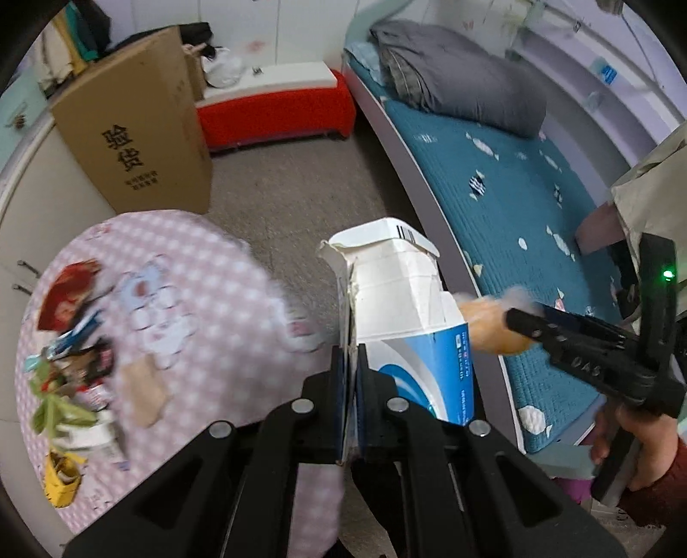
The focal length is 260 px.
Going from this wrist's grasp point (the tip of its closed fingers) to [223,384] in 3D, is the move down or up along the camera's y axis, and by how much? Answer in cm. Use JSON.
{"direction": "down", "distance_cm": 5.6}

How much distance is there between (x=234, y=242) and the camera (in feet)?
0.883

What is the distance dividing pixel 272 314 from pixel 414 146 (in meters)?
0.810

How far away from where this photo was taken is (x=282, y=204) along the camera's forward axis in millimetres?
1122

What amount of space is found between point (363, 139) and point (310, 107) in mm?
413

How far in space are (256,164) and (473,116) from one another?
42.19 inches

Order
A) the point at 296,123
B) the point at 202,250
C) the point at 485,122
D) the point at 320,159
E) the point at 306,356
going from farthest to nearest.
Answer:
the point at 320,159
the point at 296,123
the point at 485,122
the point at 202,250
the point at 306,356

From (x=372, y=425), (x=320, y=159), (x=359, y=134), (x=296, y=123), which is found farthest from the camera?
(x=359, y=134)

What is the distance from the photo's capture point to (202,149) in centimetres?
95.3

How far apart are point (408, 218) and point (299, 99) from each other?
0.772 metres

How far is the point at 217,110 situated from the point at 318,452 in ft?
4.284

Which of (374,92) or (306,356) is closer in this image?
(306,356)

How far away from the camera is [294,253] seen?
104.0 cm

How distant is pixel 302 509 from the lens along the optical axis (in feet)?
0.589

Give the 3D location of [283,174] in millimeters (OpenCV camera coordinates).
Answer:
(-307, -554, 1188)

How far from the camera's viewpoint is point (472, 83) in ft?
2.421

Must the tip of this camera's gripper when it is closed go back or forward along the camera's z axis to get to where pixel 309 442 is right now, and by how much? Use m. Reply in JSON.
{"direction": "back", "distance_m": 0.064}

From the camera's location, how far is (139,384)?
0.648 ft

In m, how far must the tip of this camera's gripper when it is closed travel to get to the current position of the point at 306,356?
0.113

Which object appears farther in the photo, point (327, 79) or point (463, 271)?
point (327, 79)

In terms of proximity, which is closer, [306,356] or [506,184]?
[306,356]

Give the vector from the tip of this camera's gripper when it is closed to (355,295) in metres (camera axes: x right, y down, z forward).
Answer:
(0.005, -0.030, 0.000)

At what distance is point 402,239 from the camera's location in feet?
0.443

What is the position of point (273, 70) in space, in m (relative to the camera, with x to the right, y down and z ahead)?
(-0.368, -1.106, 0.971)

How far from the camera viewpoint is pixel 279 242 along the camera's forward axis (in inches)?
41.35

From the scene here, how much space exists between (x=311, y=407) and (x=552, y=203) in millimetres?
1221

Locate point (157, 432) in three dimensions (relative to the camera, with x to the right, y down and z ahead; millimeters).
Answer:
(-189, 147, 184)
